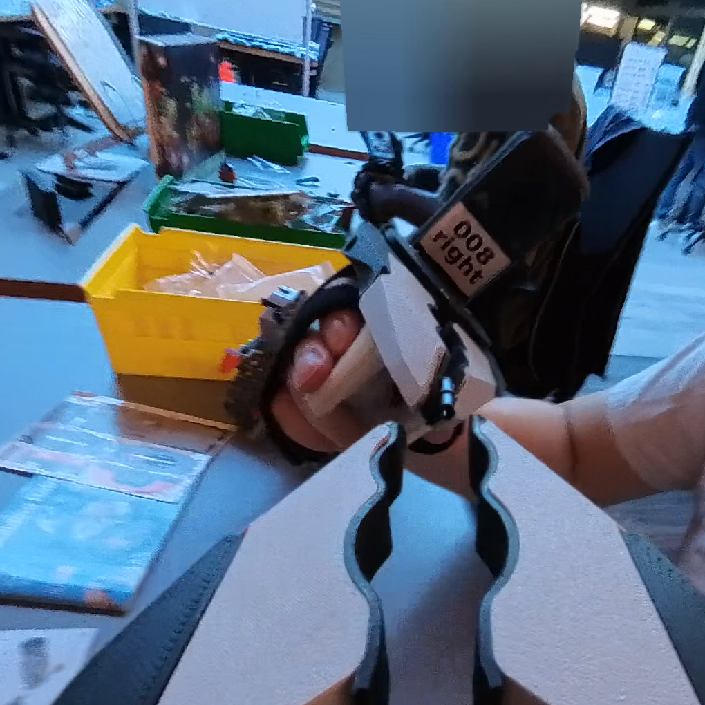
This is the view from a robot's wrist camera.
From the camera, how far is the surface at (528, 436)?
0.456 m
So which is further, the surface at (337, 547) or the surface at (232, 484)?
the surface at (232, 484)
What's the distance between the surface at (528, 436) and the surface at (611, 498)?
0.095 m
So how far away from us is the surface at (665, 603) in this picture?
0.069 m
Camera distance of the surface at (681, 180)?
4.890 m
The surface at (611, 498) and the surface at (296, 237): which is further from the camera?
the surface at (296, 237)
